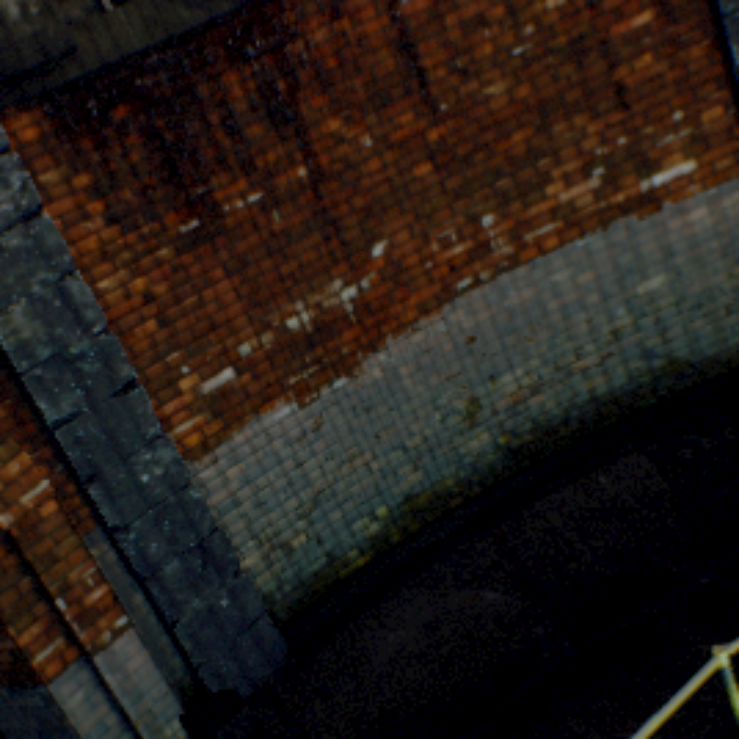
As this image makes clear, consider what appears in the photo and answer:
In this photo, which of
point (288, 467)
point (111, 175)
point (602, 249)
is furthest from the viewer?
point (602, 249)

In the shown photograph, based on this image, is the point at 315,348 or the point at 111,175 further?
the point at 315,348

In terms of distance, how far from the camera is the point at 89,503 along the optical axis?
5572 millimetres

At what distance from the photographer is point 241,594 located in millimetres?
6076

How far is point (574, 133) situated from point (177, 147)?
2943mm

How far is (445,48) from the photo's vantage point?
262 inches

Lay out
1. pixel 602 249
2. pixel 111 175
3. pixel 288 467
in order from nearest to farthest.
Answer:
pixel 111 175 < pixel 288 467 < pixel 602 249

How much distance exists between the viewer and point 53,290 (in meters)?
5.40

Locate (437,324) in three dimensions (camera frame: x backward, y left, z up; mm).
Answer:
(-6944, -489, 308)

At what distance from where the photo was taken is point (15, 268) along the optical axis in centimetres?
527

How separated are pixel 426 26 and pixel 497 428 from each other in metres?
3.02

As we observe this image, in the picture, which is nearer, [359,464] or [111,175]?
[111,175]

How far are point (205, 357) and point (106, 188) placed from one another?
1.27 meters

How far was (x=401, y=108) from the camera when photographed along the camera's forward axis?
664 centimetres

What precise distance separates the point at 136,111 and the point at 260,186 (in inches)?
37.4

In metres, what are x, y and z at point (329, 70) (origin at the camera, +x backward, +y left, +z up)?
(-6.44, 0.31, 2.03)

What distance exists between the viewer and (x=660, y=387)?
295 inches

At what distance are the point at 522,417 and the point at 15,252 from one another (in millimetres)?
4065

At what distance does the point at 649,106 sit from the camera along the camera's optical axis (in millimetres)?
6960

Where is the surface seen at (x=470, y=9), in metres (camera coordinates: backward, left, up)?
(-6.64, -0.67, 2.47)

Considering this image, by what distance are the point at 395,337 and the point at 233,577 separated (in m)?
2.20

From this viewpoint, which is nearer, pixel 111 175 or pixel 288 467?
pixel 111 175

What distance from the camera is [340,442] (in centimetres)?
672
